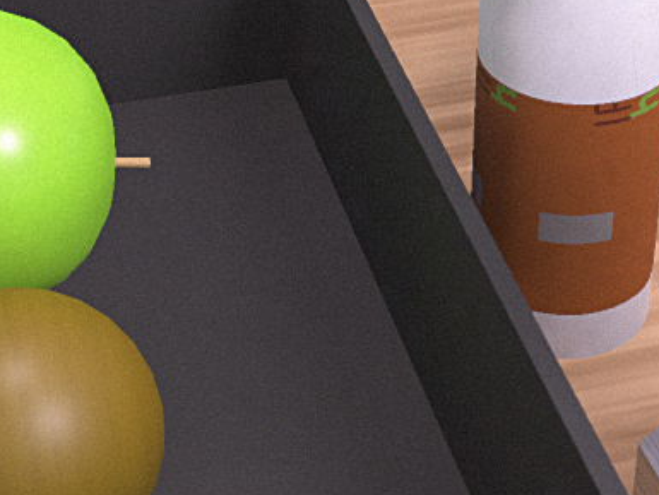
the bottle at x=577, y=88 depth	481 mm
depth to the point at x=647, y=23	478 mm
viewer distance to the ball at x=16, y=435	426 mm
